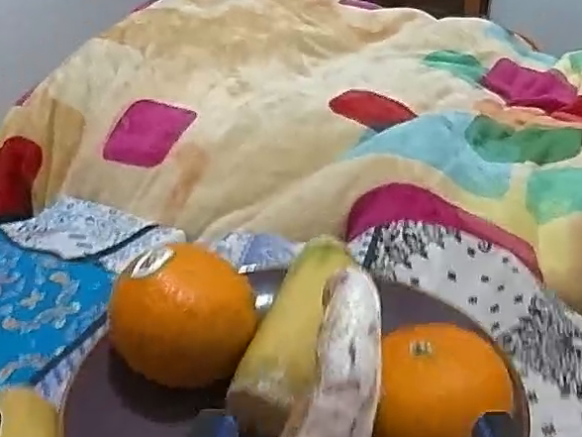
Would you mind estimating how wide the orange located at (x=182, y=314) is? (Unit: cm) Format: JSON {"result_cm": 6}
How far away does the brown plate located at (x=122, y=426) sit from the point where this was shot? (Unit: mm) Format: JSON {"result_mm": 243}
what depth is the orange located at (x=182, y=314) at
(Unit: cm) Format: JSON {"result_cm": 24}
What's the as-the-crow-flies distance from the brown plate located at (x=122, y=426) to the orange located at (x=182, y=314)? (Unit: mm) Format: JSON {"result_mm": 57}
